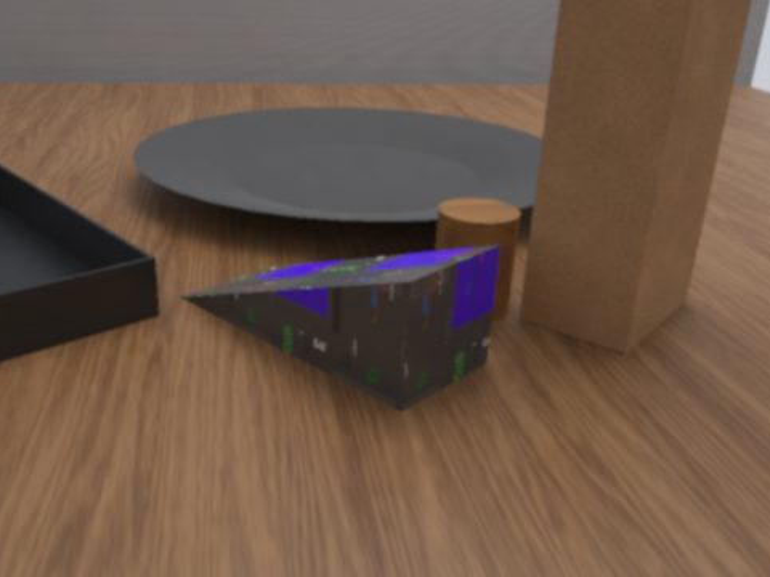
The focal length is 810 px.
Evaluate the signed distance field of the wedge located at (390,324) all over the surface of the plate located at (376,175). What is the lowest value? 2.5 cm
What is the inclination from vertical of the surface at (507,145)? 75 degrees
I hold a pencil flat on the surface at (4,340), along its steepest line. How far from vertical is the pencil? 0 degrees
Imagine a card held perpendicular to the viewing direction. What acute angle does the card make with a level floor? 67 degrees
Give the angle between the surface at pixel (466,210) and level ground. 0 degrees
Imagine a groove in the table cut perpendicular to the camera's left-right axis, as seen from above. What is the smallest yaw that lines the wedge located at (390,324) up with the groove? 50 degrees
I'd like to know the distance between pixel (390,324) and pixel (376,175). 23.4 cm
